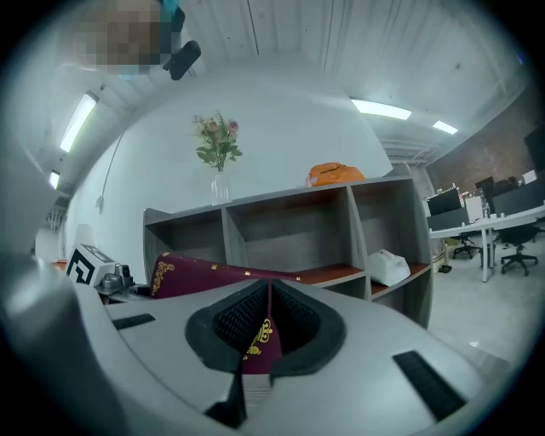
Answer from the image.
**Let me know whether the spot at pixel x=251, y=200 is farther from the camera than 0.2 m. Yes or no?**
Yes

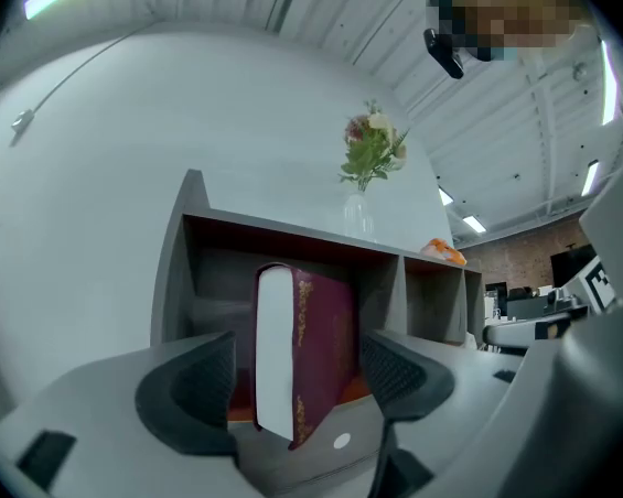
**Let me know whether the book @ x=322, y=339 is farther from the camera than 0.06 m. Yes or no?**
Yes

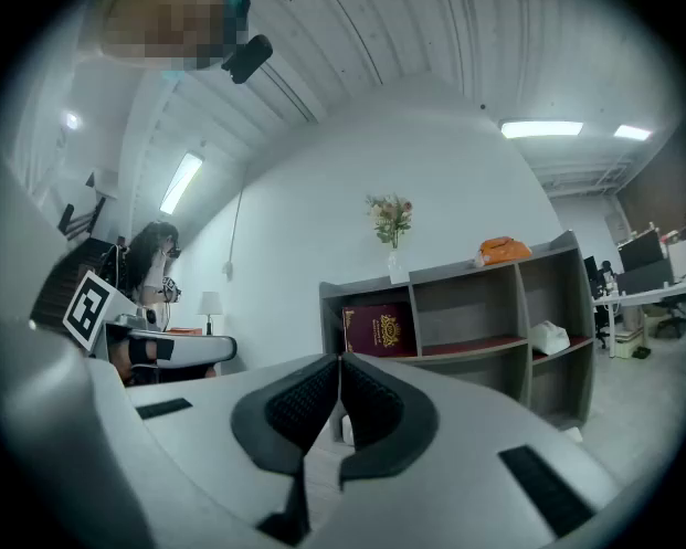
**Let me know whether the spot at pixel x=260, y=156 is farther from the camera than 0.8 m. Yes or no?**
Yes

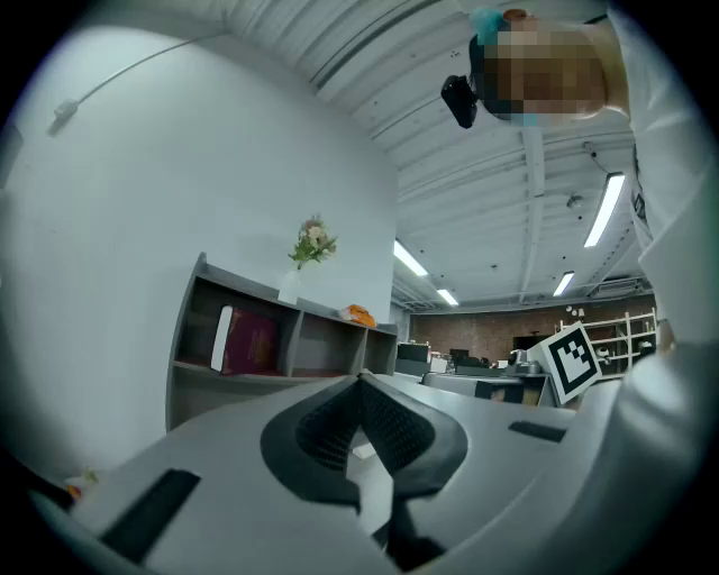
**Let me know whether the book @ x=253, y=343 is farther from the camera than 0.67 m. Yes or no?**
No

